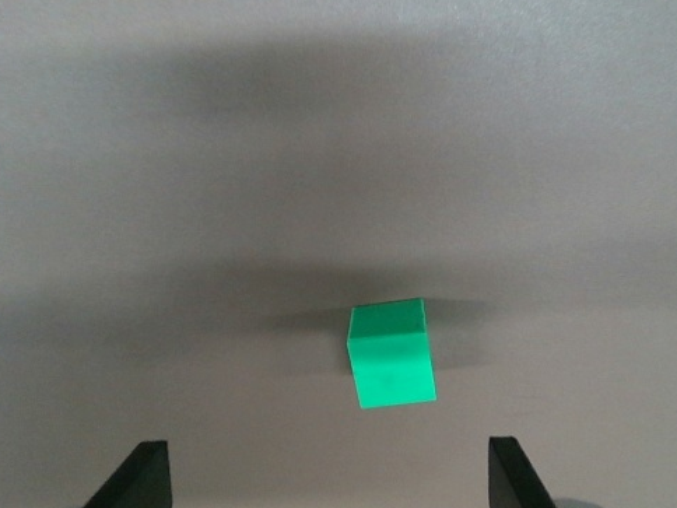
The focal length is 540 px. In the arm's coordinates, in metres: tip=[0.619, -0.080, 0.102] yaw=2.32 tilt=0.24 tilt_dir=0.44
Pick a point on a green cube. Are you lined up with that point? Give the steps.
Green cube: at (388, 347)
Where the gripper would land: (358, 296)
Gap right in the image ≈ 0.015 m
Gap up in the image ≈ -0.010 m
Image right, in the arm's axes = (cos(yaw), sin(yaw)) = (cos(2.32), sin(2.32)) = (-0.681, 0.732)
Image up, in the arm's axes = (-sin(yaw), cos(yaw)) = (-0.732, -0.681)
Move = gap right × image right + gap up × image up = 0.015 × (-0.681, 0.732) + (-0.010) × (-0.732, -0.681) = (-0.003, 0.018) m
Goal = tip + move = (0.619, -0.080) + (-0.003, 0.018) = (0.616, -0.062) m
Distance to move = √((-0.003)² + 0.018²) = 0.018 m
Lined up (within 0.02 m)? 0.018 < 0.02, so yes
